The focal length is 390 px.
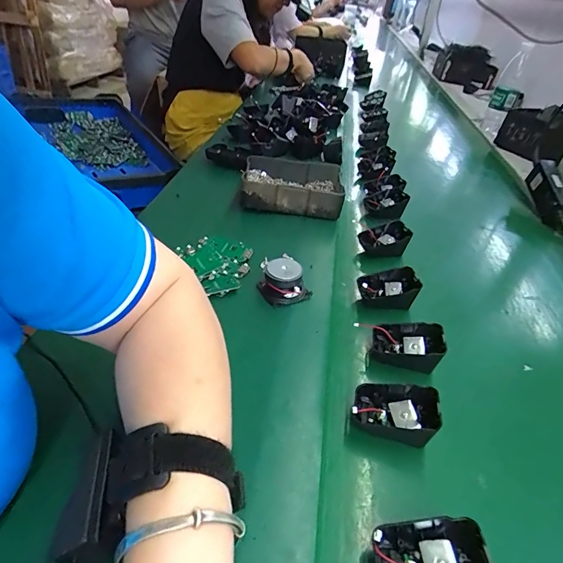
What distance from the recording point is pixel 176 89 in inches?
53.16

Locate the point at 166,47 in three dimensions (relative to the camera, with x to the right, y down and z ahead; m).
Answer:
(-0.528, -1.076, 1.791)

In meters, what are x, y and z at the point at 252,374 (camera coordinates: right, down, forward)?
(-0.028, 0.089, 0.373)

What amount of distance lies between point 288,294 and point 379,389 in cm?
14.8

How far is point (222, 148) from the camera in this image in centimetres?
76.6

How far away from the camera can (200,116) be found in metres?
1.351

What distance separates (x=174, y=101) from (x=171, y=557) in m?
1.394

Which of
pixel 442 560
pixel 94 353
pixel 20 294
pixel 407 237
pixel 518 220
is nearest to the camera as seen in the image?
pixel 20 294

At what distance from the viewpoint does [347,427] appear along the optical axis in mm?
343

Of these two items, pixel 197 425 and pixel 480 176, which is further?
pixel 480 176

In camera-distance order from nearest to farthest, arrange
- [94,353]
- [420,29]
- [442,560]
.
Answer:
[442,560], [94,353], [420,29]

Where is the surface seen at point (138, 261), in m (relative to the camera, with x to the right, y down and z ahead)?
(-0.093, -0.013, 0.254)

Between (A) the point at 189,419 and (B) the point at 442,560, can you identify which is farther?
(B) the point at 442,560

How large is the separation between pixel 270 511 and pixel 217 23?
1.242 metres

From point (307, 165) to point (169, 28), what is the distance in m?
1.610

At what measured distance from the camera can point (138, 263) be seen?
0.831ft

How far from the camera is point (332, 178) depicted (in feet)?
2.186

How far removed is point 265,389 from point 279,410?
26 millimetres

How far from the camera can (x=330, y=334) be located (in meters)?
0.429

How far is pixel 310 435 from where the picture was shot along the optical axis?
0.324 metres

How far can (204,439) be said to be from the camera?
0.223 metres

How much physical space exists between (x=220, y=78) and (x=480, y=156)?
86.6 cm

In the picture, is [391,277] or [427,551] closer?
[427,551]
